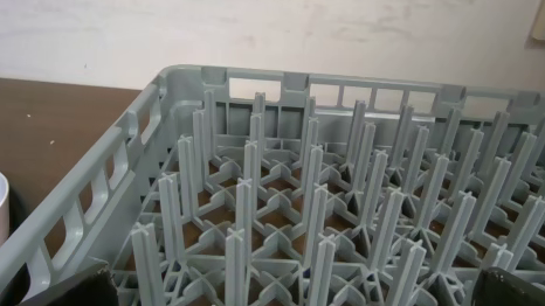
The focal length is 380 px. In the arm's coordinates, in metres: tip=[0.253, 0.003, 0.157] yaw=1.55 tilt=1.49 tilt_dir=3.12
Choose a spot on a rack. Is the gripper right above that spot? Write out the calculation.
Rack: at (311, 206)
Spot straight below the gripper: below the picture
Offset right in the picture ≈ 0.017 m
Offset up in the picture ≈ 0.151 m
Picture right, in the arm's axes = (cos(yaw), sin(yaw)) = (cos(1.55), sin(1.55)) = (0.021, 1.000)
Picture up, in the arm's axes = (-sin(yaw), cos(yaw)) = (-1.000, 0.021)
Move = offset right × picture right + offset up × picture up = 0.017 × (0.021, 1.000) + 0.151 × (-1.000, 0.021) = (-0.151, 0.020) m
Goal = tip + move = (0.253, 0.003) + (-0.151, 0.020) = (0.102, 0.023) m
Length of the move = √((-0.151)² + 0.020²) = 0.152 m
Lined up (within 0.02 m)? 0.152 ≥ 0.02, so no
